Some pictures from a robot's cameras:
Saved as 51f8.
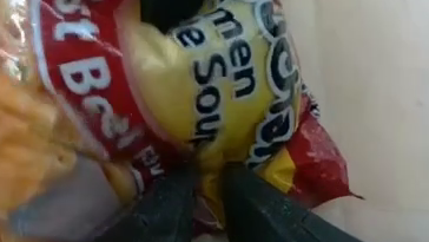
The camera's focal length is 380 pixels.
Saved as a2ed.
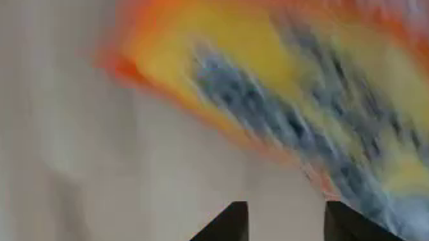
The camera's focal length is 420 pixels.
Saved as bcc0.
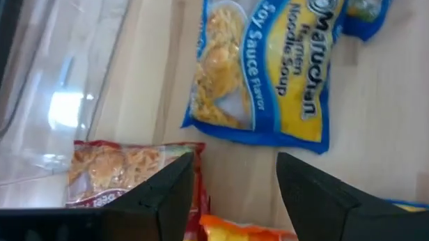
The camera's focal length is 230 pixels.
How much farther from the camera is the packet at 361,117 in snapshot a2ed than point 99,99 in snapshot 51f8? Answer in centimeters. 5.6 cm
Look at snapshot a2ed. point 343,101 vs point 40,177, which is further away point 40,177
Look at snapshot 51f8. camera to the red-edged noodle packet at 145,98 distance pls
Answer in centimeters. 7.7 cm
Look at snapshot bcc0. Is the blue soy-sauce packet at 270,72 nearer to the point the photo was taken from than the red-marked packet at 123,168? yes
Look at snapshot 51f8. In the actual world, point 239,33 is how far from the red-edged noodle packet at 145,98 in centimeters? 2.5 cm
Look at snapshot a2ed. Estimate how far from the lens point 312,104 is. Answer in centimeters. 13.2 cm
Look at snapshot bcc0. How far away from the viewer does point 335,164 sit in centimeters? 17.6 cm
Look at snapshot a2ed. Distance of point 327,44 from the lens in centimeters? 13.2 cm
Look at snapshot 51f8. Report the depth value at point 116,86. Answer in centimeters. 7.5 cm
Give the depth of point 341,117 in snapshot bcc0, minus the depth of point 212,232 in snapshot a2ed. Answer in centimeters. 9.6 cm
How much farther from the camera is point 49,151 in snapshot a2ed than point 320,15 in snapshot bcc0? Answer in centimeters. 2.7 cm
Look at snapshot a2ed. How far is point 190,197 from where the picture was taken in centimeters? 17.9 cm
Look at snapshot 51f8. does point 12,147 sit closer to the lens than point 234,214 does yes
